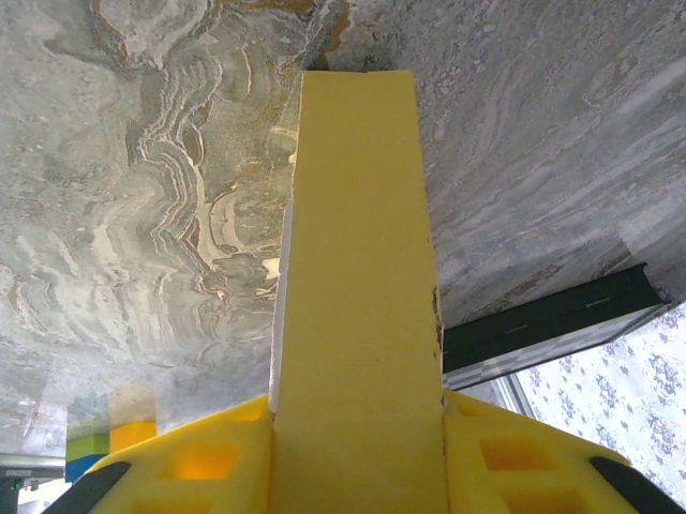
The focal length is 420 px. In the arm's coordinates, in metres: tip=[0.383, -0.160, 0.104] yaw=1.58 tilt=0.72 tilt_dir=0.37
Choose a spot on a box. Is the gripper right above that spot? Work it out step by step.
Box: at (359, 268)
Spot straight below the gripper: (270, 127)
Gap right in the picture ≈ 0.009 m
Gap up in the picture ≈ 0.021 m (as if seen from straight overhead; perspective puts the point's pixel below the landing spot)
Picture right, in the arm's axes = (cos(yaw), sin(yaw)) = (cos(1.58), sin(1.58)) = (-0.009, 1.000)
Picture up, in the arm's axes = (-sin(yaw), cos(yaw)) = (-1.000, -0.009)
Move = gap right * picture right + gap up * picture up = 0.009 * (-0.009, 1.000) + 0.021 * (-1.000, -0.009) = (-0.021, 0.009) m
New position = tip + move = (0.383, -0.160) + (-0.021, 0.009) = (0.362, -0.151) m
Length of the move = sqrt((-0.021)^2 + 0.009^2) = 0.023 m
Lined up (within 0.02 m)? 0.023 >= 0.02, so no
